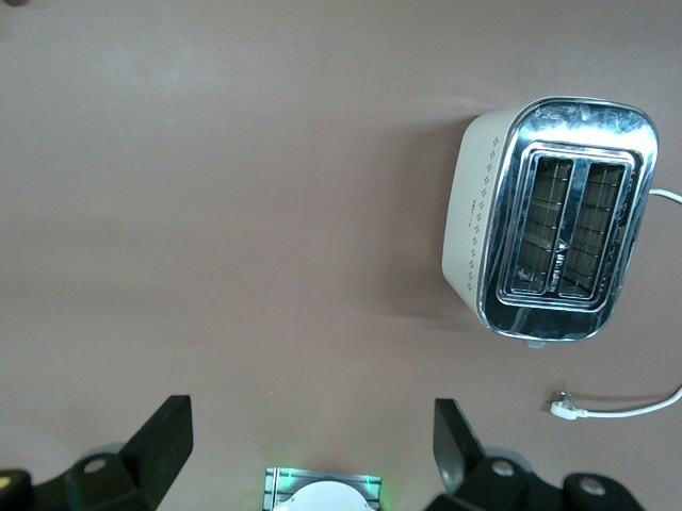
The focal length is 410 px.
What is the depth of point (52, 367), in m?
0.632
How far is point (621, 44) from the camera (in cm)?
53.8
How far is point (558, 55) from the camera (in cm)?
54.0
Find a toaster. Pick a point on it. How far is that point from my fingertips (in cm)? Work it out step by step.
Where the fingertips would meet: at (316, 407), depth ≈ 16.4 cm
Toaster: at (555, 170), depth ≈ 42.6 cm
Forward = object depth - fingertip depth = 42.6 - 16.4 = 26.2 cm
Right of the fingertips ≈ 23.1 cm
Down from the fingertips ≈ -15.0 cm
Total distance = sqrt(forward^2 + right^2 + down^2) = sqrt(26.2^2 + 23.1^2 + (-15.0)^2) = 38.0 cm
